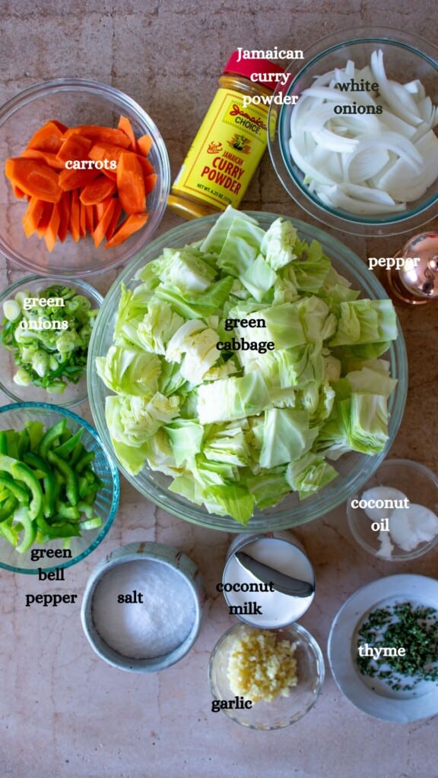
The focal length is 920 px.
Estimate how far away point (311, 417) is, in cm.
61.2
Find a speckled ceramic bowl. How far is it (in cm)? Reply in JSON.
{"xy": [150, 561], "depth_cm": 75.8}
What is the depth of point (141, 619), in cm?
76.0
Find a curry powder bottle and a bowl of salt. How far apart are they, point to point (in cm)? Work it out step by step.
Curry powder bottle: at (226, 140), depth ~ 72.1 cm
Bowl of salt: at (144, 608), depth ~ 76.0 cm
Difference in the image plane ~ 38.3 cm
Depth difference = 76.0 - 72.1 = 3.9 cm
Distance = sqrt(difference in the image plane**2 + depth difference**2) = sqrt(38.3**2 + 3.9**2) = 38.5 cm
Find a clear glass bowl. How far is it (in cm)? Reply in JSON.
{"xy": [290, 504], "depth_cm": 70.6}
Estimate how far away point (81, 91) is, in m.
0.770
